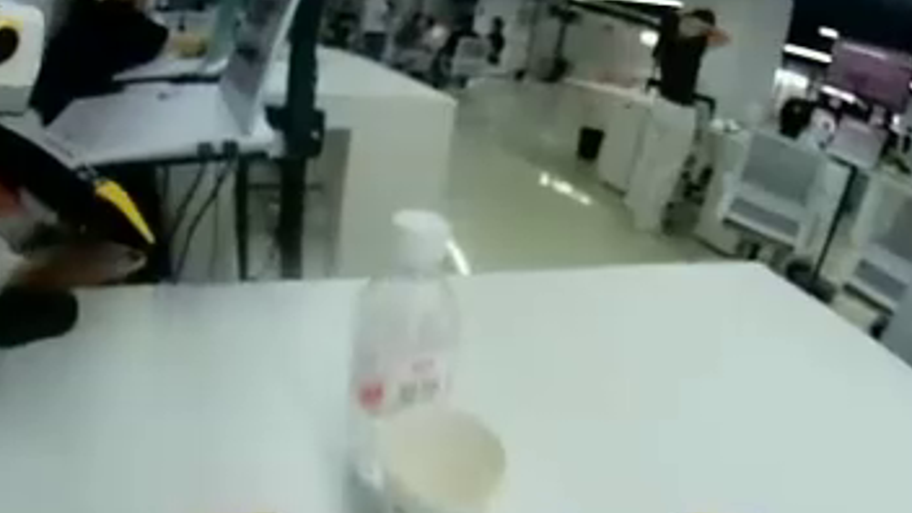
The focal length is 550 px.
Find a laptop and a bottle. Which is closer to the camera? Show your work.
Laptop: at (159, 120), depth ≈ 53.1 cm
Bottle: at (405, 340), depth ≈ 28.5 cm
Depths: 28.5 < 53.1
Closer: bottle
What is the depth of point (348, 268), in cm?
210.3
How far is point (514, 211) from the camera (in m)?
3.41
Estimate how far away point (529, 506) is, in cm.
34.2
